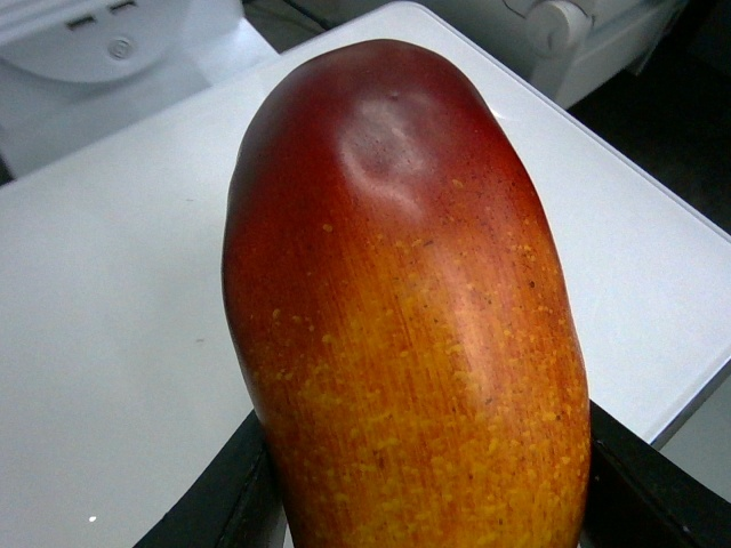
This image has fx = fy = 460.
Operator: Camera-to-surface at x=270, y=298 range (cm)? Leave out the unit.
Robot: 6.9
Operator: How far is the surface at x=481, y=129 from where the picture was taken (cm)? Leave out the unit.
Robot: 7.6
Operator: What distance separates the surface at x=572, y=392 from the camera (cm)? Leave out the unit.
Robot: 6.9
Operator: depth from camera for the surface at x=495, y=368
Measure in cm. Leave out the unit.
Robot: 6.4
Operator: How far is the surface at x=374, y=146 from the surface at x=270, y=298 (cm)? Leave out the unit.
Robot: 2.8
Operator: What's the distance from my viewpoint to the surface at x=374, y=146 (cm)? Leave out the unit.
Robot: 7.0
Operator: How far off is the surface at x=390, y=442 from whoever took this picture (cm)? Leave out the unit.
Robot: 6.3
